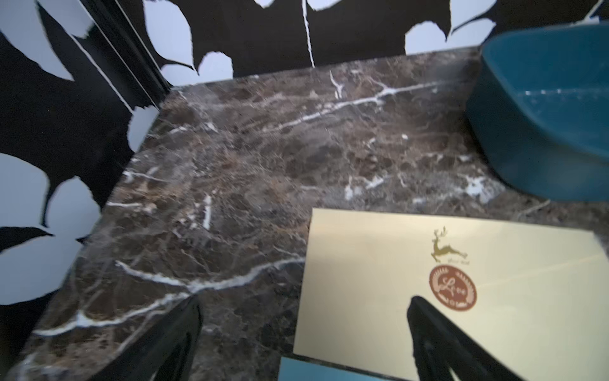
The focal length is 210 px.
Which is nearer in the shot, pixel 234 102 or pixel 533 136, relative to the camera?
pixel 533 136

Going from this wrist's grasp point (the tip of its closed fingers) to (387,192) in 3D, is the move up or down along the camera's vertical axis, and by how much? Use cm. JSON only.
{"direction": "up", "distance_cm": 4.4}

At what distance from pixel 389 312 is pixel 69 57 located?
461mm

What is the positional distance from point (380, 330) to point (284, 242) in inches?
3.79

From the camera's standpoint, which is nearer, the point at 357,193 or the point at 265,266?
the point at 265,266

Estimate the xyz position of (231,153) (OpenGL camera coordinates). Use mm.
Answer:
(-85, 38, -270)

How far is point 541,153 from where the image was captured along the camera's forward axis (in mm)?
159

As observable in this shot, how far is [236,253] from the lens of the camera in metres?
0.195

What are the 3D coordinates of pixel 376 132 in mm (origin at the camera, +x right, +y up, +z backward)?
(93, 59, -257)

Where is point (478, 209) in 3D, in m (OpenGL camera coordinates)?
(0.158, -0.020, -0.188)

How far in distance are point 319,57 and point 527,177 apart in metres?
0.330

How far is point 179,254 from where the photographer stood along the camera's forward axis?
0.663 feet

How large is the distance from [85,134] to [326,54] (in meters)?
0.381

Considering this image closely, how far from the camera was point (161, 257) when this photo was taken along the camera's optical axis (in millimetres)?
202

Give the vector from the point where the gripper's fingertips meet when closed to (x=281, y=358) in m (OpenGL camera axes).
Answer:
(-0.012, -0.062, -0.052)

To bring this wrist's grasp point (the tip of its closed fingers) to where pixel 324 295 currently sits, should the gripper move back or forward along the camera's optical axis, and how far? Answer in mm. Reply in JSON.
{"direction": "forward", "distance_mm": 71}

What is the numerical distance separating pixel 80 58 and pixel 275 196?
33.8 cm

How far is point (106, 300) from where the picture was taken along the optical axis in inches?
7.34

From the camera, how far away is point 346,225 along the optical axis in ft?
0.643

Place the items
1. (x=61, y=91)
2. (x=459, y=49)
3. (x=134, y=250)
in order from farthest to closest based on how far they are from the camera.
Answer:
1. (x=459, y=49)
2. (x=61, y=91)
3. (x=134, y=250)

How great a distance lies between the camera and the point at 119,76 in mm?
346

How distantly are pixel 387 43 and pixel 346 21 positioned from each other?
0.081 metres

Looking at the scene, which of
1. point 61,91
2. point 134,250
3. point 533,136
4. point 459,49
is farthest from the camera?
point 459,49

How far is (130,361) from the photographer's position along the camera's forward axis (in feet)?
0.202

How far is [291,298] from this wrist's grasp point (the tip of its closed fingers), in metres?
0.081

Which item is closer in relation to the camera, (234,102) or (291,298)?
(291,298)

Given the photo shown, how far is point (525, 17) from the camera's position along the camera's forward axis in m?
0.338
